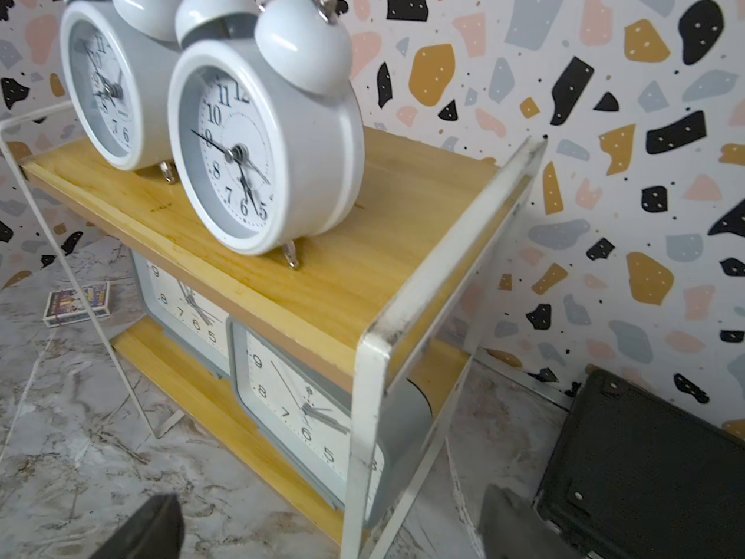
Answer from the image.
What three-part shift, in the hand's frame, reaches the white twin-bell alarm clock at [264, 112]? Use cm. Use a full sentence.
Answer: Relative to the gripper's fingertips, the white twin-bell alarm clock at [264, 112] is positioned 2.5 centimeters to the left, 7.7 centimeters up and 8.6 centimeters forward.
